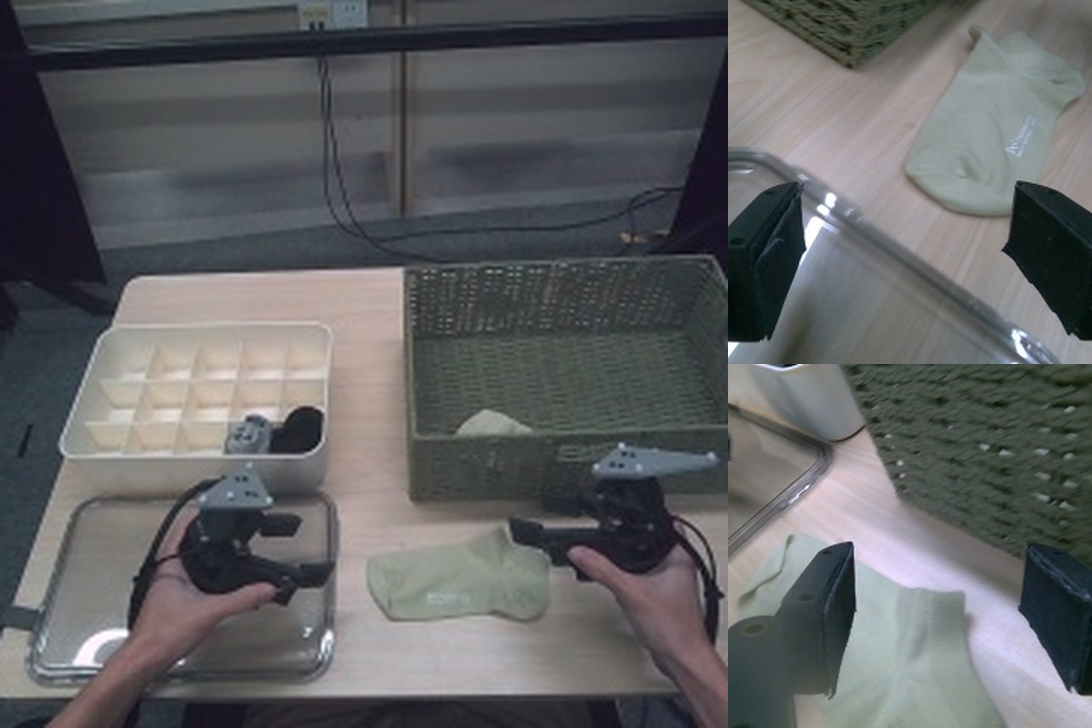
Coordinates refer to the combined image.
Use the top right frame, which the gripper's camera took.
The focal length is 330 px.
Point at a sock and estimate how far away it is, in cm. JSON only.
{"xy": [989, 135], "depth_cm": 20.7}
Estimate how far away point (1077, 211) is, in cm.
8.0
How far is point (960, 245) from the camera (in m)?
0.165
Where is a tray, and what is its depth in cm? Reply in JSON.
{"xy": [894, 251], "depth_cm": 15.4}
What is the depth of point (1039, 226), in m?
0.085
